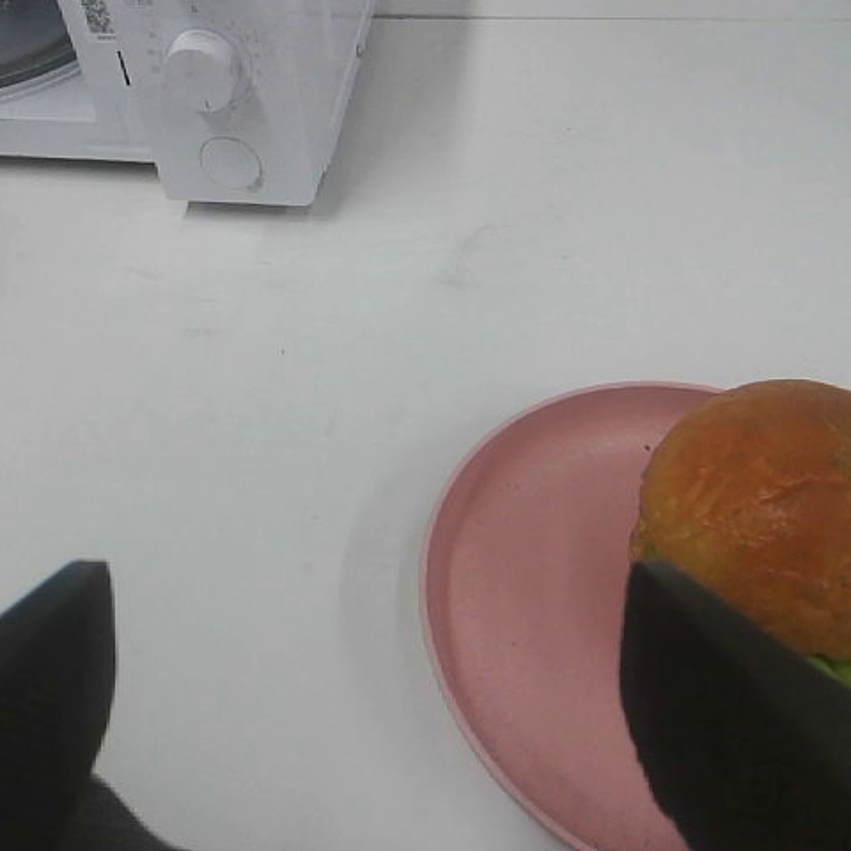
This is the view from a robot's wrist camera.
vertical aim offset for the pink plate at [530, 621], gripper frame: 5.7in down
gripper tip distance to the burger at [791, 515]: 8.4in
the pink plate at [530, 621] lateral displacement: 2.7in to the right
